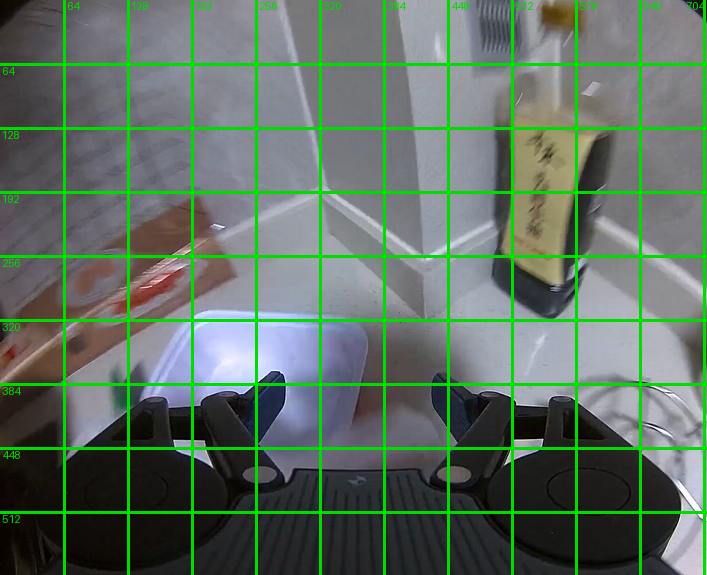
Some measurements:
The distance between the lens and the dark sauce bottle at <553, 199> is 8.1 inches.
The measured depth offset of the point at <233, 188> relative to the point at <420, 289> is 2.5 inches.
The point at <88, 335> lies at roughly 12.6 inches from the camera.
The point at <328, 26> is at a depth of 8.3 inches.
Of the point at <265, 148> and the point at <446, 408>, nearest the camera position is the point at <446, 408>.
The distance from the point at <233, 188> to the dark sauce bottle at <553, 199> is 13.0 inches.
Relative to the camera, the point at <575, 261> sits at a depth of 9.1 inches.
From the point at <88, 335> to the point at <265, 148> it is 13.0 inches.
